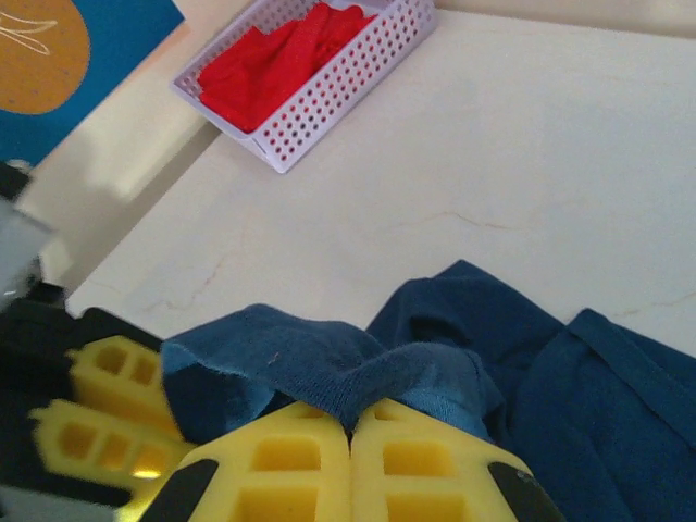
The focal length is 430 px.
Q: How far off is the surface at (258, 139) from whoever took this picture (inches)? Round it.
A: 20 in.
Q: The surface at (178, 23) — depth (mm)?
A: 614 mm.
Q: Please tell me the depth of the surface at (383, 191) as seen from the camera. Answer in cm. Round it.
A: 49 cm.
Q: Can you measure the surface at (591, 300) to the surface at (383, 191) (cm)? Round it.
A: 24 cm.
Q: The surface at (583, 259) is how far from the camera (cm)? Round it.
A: 37 cm.
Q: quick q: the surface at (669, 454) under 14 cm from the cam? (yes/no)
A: No.
